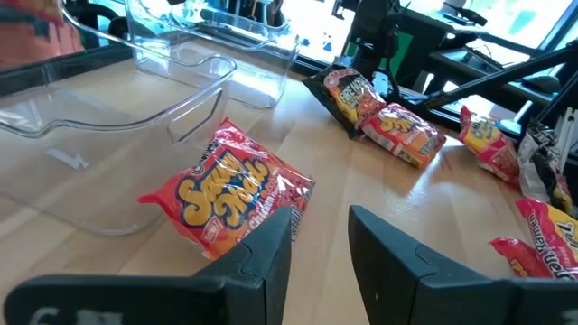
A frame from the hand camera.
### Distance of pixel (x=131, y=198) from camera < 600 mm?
Yes

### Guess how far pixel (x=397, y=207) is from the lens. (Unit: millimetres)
Roughly 348 mm

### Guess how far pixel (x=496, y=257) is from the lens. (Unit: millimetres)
Roughly 322 mm

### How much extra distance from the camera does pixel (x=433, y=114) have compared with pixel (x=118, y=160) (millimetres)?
Roughly 299 mm

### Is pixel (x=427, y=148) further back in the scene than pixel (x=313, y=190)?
Yes

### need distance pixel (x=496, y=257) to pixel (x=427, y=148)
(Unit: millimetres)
Roughly 162 mm

